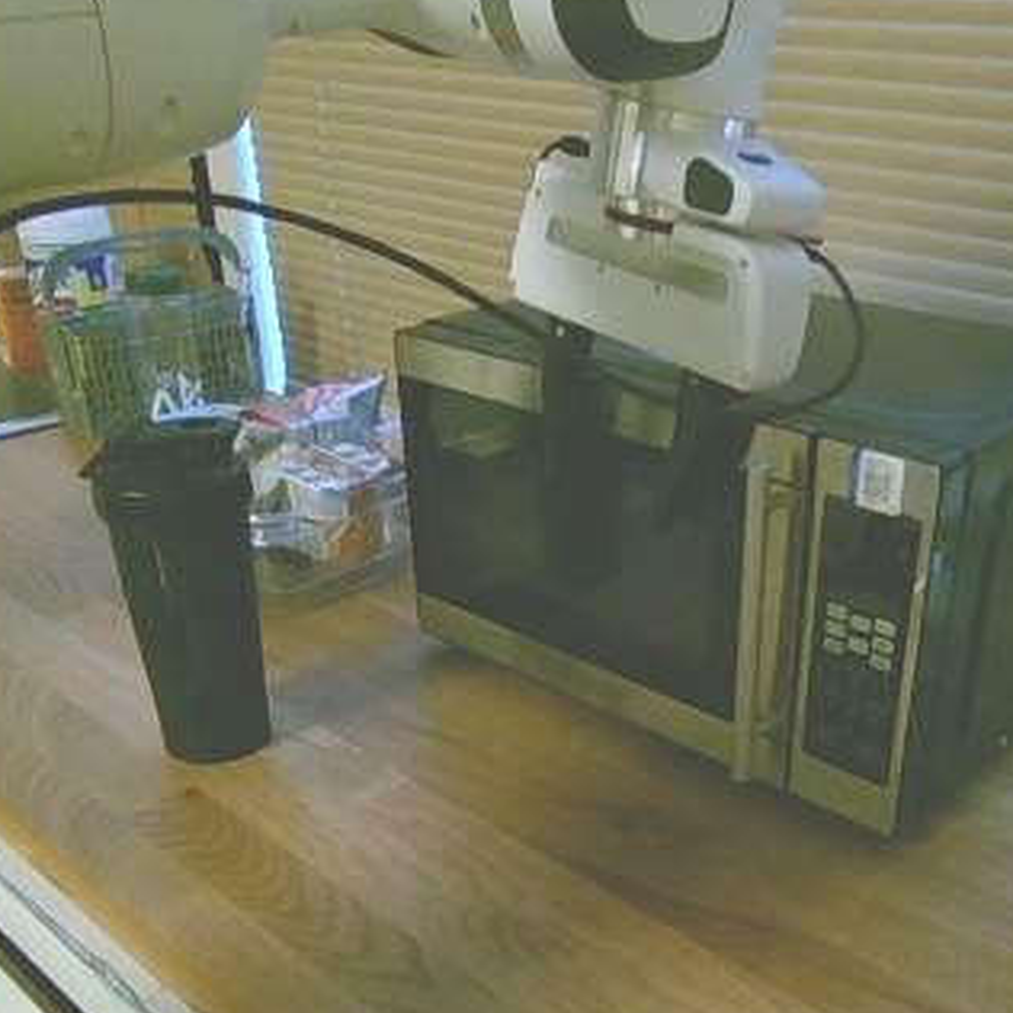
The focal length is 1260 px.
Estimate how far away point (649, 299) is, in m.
0.678
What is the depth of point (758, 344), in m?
0.629
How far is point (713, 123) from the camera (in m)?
0.622
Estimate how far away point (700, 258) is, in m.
0.649
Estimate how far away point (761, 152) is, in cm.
64.0
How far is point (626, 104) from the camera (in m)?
0.625
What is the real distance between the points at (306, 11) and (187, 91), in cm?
18.0
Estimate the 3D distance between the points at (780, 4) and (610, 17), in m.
0.127
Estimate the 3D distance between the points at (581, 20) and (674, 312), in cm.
16.3
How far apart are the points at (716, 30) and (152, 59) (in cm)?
28.2
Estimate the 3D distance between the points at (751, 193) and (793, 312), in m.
0.063
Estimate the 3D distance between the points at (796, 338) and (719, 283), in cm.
4.8
